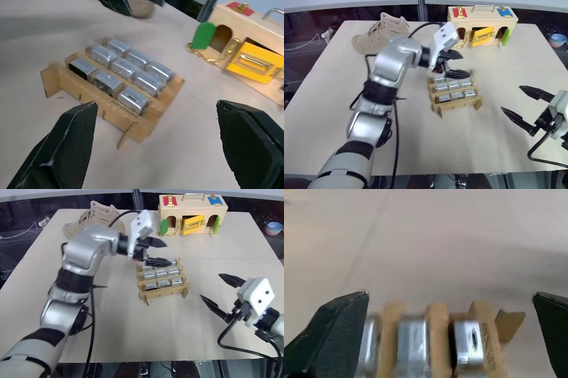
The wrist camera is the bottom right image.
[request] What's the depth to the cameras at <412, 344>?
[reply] 200 mm
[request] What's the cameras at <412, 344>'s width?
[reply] 25 mm
